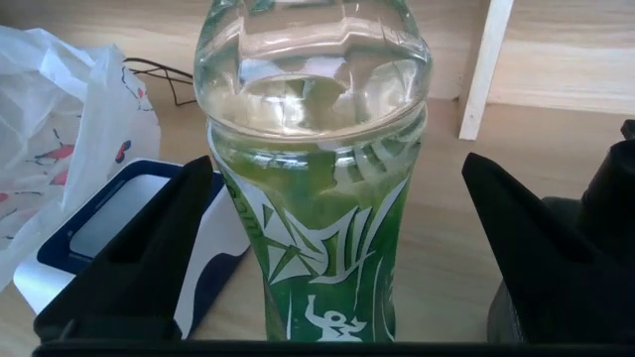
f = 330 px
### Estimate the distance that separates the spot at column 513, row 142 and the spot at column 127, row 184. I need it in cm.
38.3 cm

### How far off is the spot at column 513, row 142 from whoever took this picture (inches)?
14.3 in

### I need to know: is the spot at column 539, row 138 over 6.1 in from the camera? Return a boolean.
True

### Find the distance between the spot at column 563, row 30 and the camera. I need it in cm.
36.4 cm

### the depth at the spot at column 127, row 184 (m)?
0.227 m

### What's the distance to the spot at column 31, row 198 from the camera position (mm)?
326 mm

